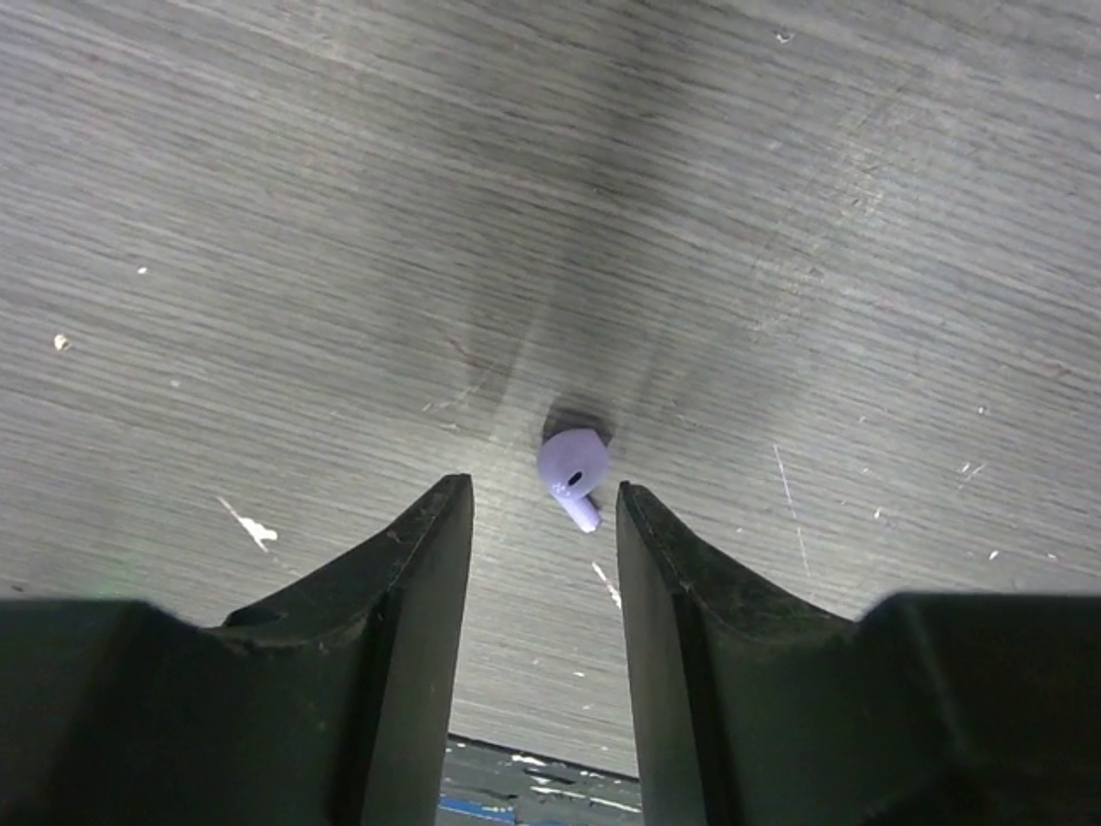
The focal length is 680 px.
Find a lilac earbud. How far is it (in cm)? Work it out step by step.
Location: (572, 463)
Opposite edges: (542, 480), (599, 480)
Apparent size = 599 − 542 = 57 px
Actual size ≈ 1.3 cm
Depth = focal length × actual size / apparent size = 680 × 1.3 / 57 = 15.5 cm
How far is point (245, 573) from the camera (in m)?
0.21
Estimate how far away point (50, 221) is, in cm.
13.3
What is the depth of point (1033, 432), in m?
0.14
